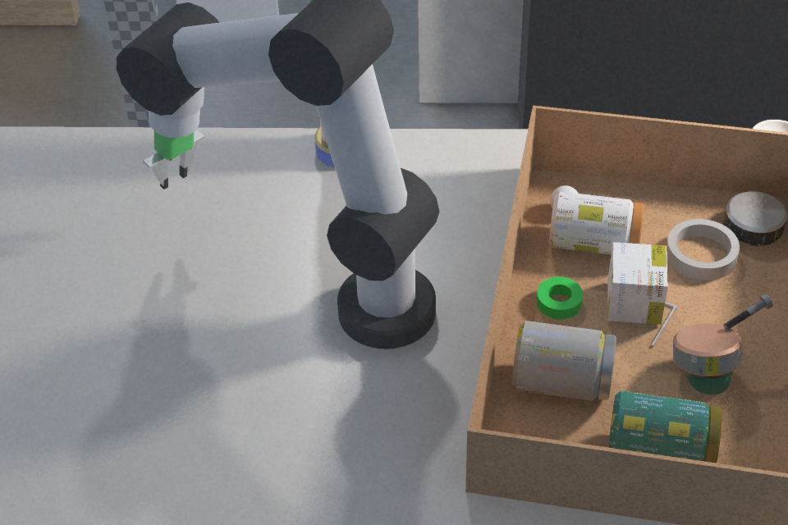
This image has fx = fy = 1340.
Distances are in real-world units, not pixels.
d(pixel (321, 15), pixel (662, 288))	2 feet
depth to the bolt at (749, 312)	6 feet
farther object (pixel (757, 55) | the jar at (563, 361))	pixel (757, 55)
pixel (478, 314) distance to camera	6 feet
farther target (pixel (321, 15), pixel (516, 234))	pixel (516, 234)
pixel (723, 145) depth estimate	6 feet
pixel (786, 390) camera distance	6 feet
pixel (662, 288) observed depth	6 feet
